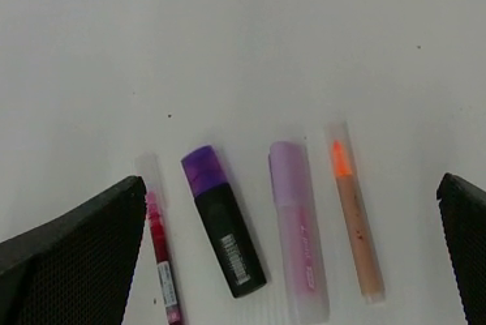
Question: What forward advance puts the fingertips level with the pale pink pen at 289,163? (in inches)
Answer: Something like 4.6 in.

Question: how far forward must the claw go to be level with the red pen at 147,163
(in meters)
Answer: Roughly 0.146 m ahead of the tips.

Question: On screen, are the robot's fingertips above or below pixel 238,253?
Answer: The robot's fingertips appear above pixel 238,253 in the picture.

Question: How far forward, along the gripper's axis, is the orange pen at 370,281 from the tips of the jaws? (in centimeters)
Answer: Close to 4.3 cm.

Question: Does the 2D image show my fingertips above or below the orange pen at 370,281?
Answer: The fingertips appear above the orange pen at 370,281 in the 2D image.

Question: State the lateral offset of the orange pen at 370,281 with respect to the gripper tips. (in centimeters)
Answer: From here, 4.6 cm right.

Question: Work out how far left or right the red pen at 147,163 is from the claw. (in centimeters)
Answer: Something like 11.1 cm left.

